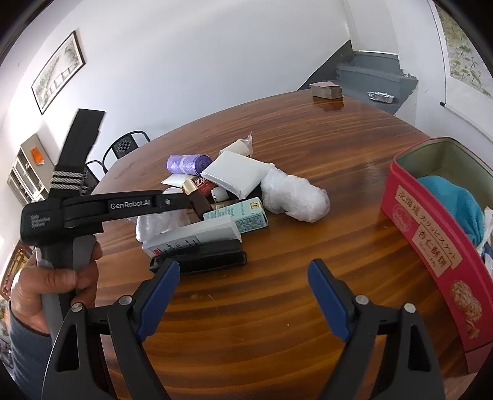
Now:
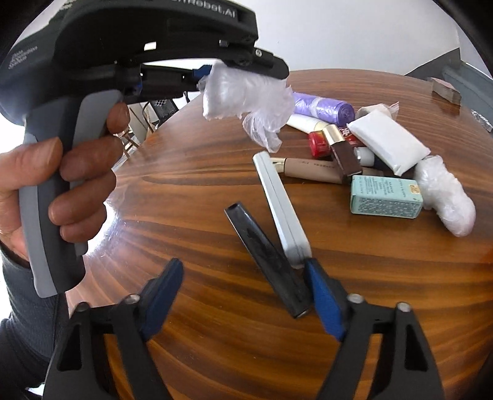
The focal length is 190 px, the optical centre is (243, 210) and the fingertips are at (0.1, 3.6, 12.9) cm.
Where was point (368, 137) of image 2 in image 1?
[215, 178]
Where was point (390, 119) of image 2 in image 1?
[236, 154]
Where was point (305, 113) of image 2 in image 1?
[178, 172]
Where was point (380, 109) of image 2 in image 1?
[232, 147]
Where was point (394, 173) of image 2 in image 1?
[239, 198]
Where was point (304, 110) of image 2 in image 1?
[177, 170]
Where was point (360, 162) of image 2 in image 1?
[214, 201]
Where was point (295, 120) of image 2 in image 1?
[172, 179]
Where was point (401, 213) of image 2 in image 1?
[250, 227]
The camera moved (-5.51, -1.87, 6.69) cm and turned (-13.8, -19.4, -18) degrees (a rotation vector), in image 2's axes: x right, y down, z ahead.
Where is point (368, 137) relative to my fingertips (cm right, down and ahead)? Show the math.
Same point in image 1: (215, 178)
Lens distortion: too large to triangulate
Estimated depth ≈ 13.7 cm
Right of the camera ≈ 11.6 cm
Down from the camera ≈ -6.7 cm
Offset = (right, down, depth) − fingertips = (11.6, -6.7, 13.7) − (0.1, 3.6, 12.9) = (11.5, -10.3, 0.8) cm
Is that point where the fingertips would close? no
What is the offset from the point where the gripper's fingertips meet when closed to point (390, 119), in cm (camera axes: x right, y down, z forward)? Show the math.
Same point in image 1: (236, 154)
Lens distortion: too large to triangulate
Estimated depth ≈ 13.3 cm
Right of the camera ≈ 15.1 cm
Down from the camera ≈ -9.3 cm
Offset = (right, down, depth) − fingertips = (15.1, -9.3, 13.3) − (0.1, 3.6, 12.9) = (15.0, -12.9, 0.4) cm
Is that point where the fingertips would close? no
